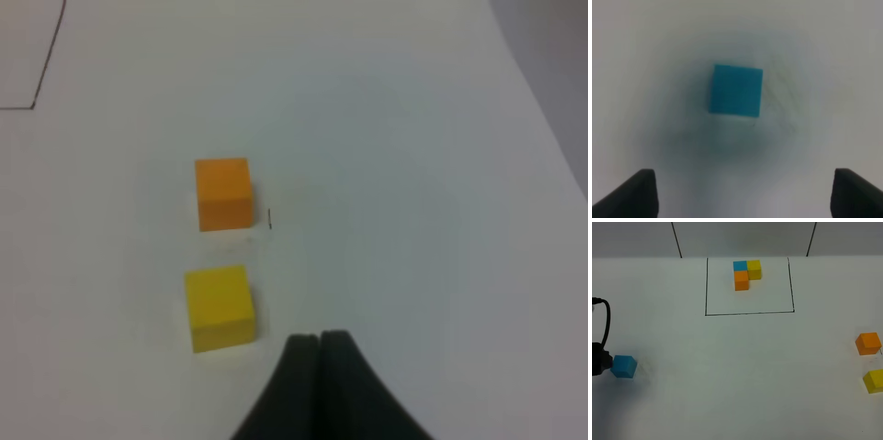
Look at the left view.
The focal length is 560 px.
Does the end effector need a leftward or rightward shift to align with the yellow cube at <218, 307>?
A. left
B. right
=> A.
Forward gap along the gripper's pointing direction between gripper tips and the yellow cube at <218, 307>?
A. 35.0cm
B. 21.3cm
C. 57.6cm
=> B.
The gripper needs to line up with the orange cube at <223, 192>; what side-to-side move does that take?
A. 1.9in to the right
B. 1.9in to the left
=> B.
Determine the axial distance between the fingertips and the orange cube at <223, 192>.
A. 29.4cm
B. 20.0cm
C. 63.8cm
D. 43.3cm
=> A.
